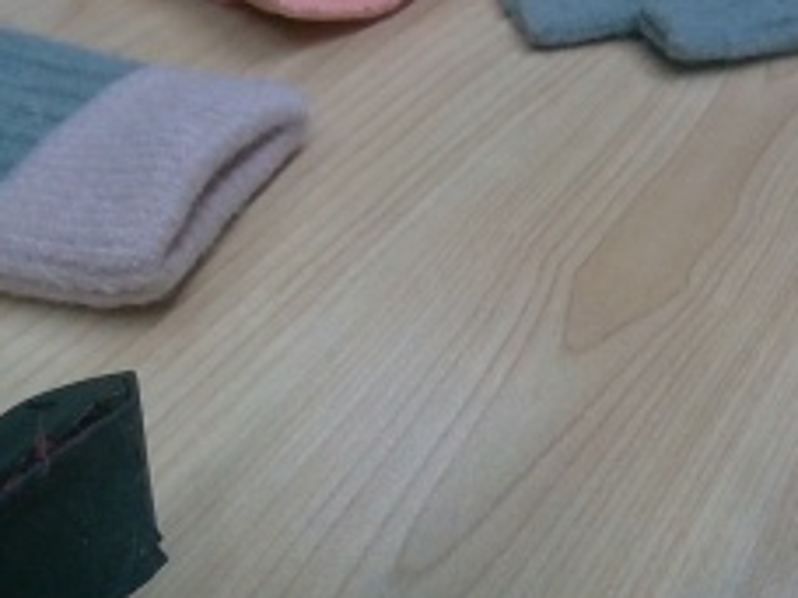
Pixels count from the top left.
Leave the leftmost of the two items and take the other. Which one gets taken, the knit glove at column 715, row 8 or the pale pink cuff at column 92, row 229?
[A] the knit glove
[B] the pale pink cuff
A
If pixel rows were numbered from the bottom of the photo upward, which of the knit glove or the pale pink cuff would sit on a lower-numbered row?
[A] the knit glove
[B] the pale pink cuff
B
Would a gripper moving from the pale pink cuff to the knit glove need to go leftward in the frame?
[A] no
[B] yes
A
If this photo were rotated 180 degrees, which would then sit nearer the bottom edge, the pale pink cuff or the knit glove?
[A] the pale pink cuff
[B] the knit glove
B
